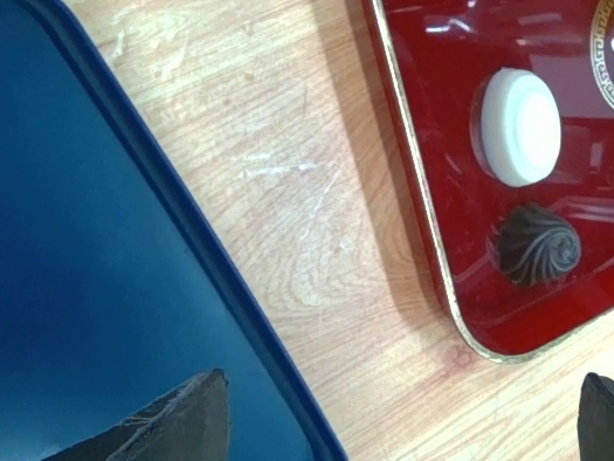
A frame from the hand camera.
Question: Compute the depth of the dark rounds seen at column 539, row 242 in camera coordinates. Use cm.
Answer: 26.1 cm

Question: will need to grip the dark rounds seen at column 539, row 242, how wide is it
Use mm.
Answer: 29 mm

